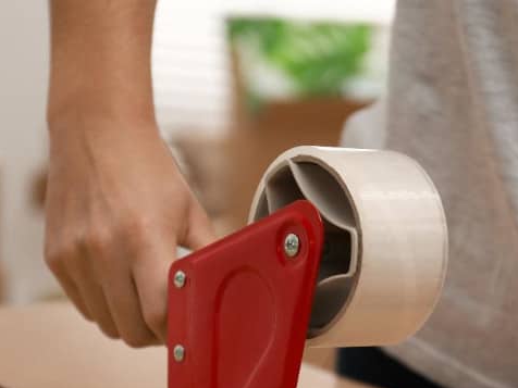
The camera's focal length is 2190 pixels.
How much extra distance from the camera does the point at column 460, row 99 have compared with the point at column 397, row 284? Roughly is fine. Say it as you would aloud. thirty centimetres
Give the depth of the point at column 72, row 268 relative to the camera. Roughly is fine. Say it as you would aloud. one hundred twenty-seven centimetres
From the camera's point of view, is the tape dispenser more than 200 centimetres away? no
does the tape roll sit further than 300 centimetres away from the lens no
